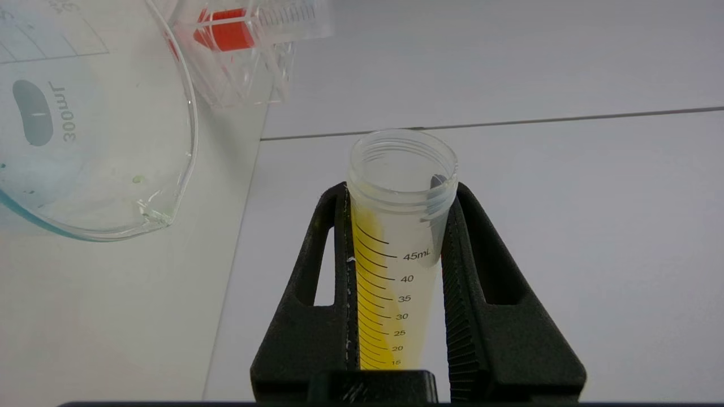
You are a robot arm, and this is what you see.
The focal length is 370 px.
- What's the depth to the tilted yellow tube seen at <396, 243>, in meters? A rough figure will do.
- It's roughly 0.11 meters from the lens.
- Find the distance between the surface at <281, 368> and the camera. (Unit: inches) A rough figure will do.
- The surface at <281, 368> sits about 3 inches away.
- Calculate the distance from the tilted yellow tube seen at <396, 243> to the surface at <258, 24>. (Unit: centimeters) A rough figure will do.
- Best guess: 25 centimeters.
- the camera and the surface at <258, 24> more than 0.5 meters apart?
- no
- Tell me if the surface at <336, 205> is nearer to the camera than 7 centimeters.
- no
